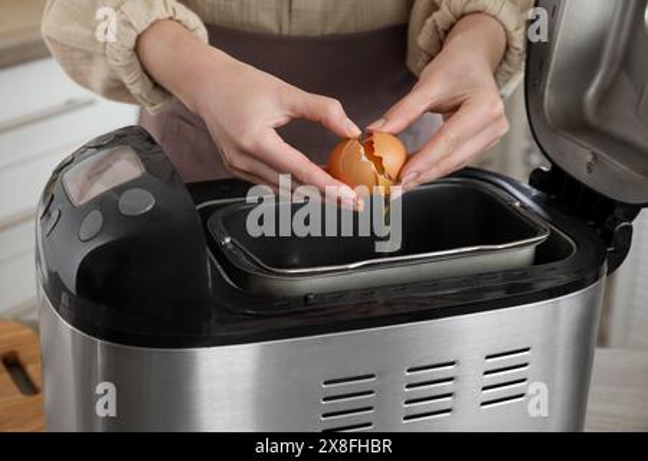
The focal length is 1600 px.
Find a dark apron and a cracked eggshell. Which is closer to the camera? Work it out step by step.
Dark apron: pixel (307, 69), depth ≈ 135.6 cm
Cracked eggshell: pixel (362, 164), depth ≈ 106.6 cm
Compare the depths: 106.6 < 135.6
Answer: cracked eggshell
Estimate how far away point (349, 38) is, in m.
1.341
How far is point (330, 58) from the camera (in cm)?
135.0
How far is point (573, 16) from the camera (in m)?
1.156
